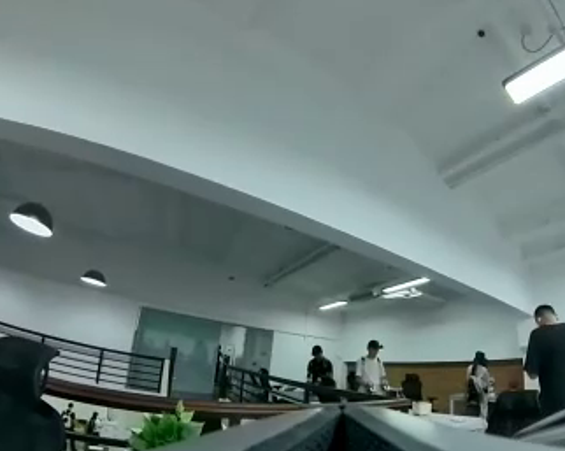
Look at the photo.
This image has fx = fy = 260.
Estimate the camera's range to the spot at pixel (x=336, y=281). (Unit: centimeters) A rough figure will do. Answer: 637 centimeters
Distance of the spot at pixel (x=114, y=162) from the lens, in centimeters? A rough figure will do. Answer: 148 centimeters
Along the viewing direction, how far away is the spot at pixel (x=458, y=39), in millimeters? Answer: 1793 millimeters
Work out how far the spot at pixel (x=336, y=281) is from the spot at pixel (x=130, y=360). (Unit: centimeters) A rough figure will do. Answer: 543 centimeters
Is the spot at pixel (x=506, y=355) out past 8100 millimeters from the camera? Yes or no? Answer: no
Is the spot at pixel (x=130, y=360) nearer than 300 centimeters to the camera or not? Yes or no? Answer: no
